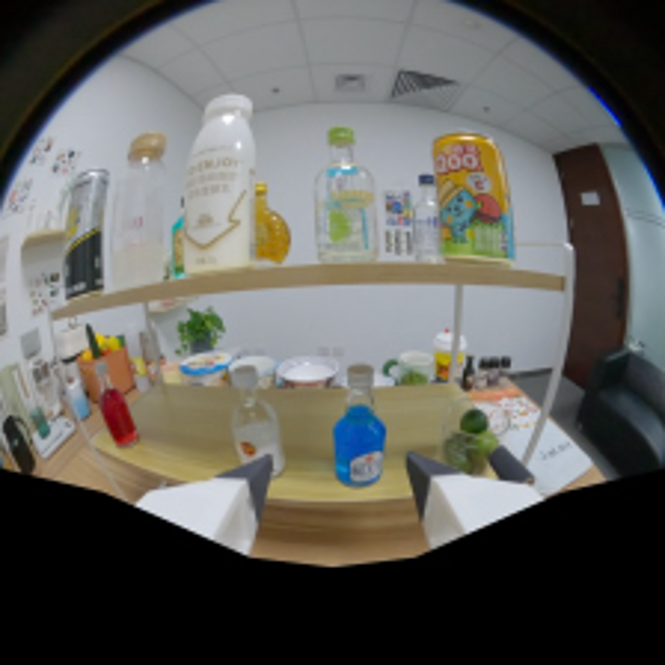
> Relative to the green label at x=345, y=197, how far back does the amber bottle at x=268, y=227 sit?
The amber bottle at x=268, y=227 sits 0.114 m further back.
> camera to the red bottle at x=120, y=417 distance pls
Its depth is about 0.197 m.
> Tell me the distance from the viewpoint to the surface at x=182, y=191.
The surface at x=182, y=191 sits about 1.406 m away.
